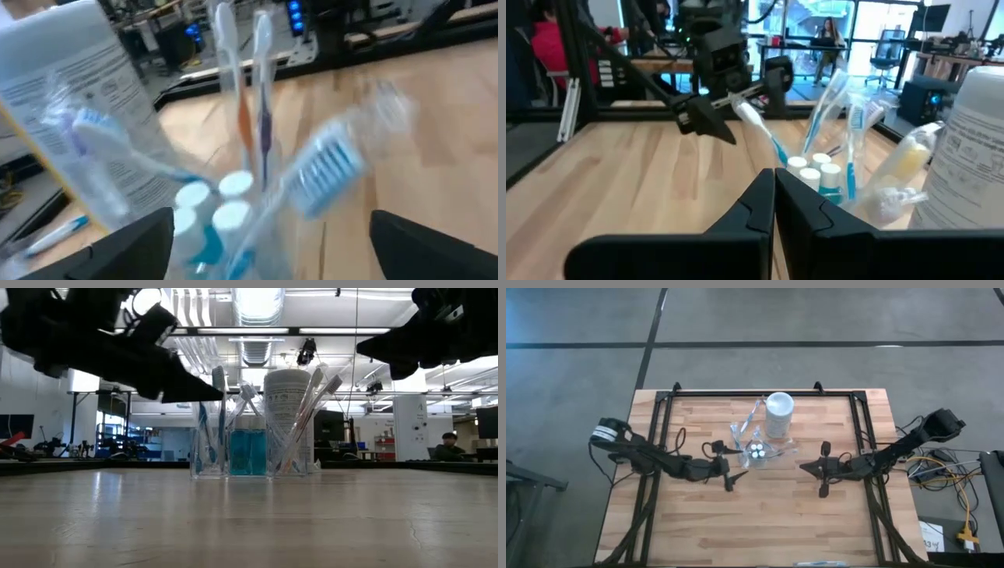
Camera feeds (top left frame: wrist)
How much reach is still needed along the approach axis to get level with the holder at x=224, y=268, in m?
0.039 m.
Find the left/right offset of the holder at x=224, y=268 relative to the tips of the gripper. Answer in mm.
Left: 22 mm.
